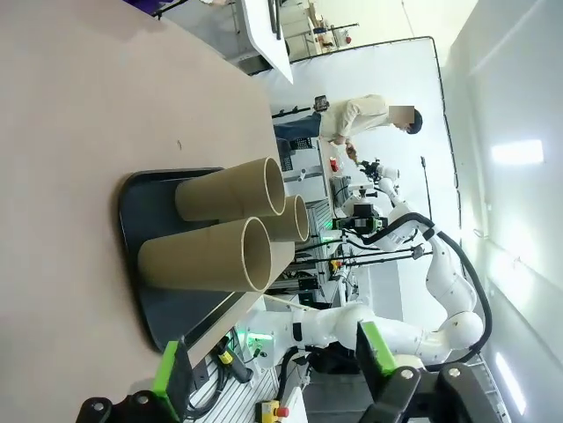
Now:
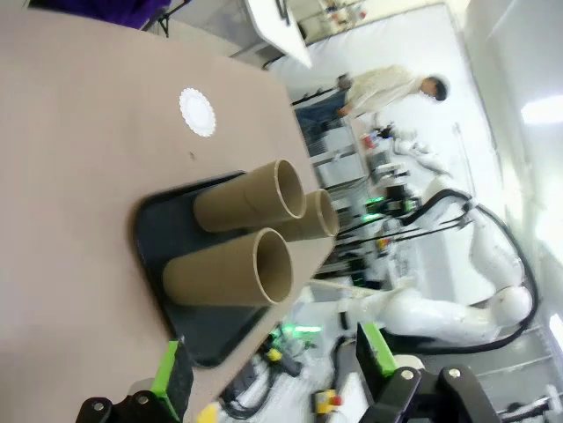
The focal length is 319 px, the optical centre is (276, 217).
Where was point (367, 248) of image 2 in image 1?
[320, 269]
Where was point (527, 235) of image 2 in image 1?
[480, 273]
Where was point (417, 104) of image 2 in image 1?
[389, 134]
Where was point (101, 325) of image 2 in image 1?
[74, 296]
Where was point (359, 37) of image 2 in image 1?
[340, 62]
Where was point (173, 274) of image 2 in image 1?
[150, 255]
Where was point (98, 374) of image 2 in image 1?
[65, 348]
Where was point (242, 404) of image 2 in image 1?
[192, 404]
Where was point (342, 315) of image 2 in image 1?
[296, 325]
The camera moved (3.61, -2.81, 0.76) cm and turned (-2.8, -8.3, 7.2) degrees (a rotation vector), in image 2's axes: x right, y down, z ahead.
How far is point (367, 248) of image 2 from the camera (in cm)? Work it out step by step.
In image 1: (320, 269)
Lens distortion: small
With the camera's turn undone = (320, 269) rotated by (2.8, 8.3, -7.2) degrees = (373, 246)
Parallax in x = 373 − 367 = 6 px, too small to triangulate
Depth by eye ≈ 214.1 cm
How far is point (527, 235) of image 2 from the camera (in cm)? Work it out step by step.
In image 1: (480, 273)
Lens distortion: too large to triangulate
Depth by eye ≈ 293.0 cm
